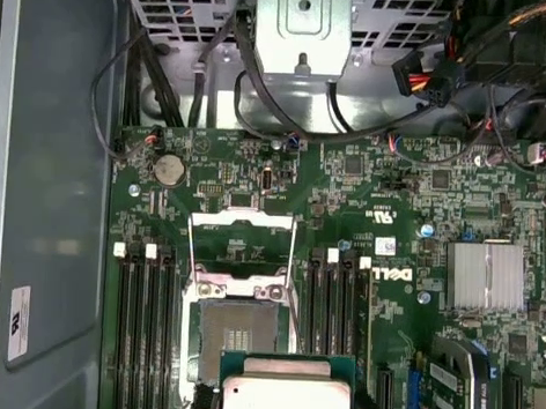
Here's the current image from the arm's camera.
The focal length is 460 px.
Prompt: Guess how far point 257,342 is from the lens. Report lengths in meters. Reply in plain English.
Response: Looking through the camera, point 257,342 is about 0.296 meters away.

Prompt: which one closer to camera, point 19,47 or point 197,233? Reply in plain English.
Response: When point 19,47 and point 197,233 are compared by distance to the camera, the closer is point 19,47.

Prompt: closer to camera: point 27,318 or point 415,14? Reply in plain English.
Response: For point 27,318 versus point 415,14, closer to the camera is point 27,318.

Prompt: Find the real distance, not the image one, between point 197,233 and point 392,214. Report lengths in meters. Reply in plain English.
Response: The actual distance between point 197,233 and point 392,214 is close to 0.130 meters.

